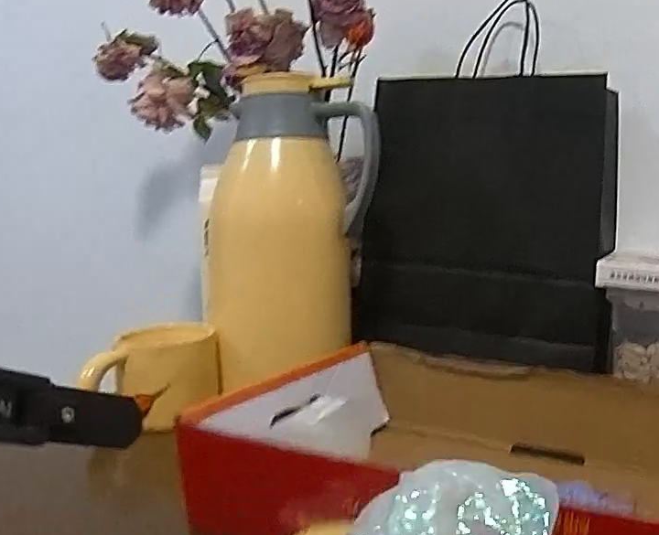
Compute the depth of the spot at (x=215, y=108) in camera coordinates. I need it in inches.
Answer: 29.9 in.
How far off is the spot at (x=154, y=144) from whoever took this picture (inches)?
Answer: 40.3 in.
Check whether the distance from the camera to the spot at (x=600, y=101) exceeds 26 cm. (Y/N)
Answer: Y.
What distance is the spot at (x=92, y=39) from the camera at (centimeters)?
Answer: 108.8 cm.
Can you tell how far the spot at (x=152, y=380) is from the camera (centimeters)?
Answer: 57.4 cm.
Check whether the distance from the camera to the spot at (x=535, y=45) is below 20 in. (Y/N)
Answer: N.
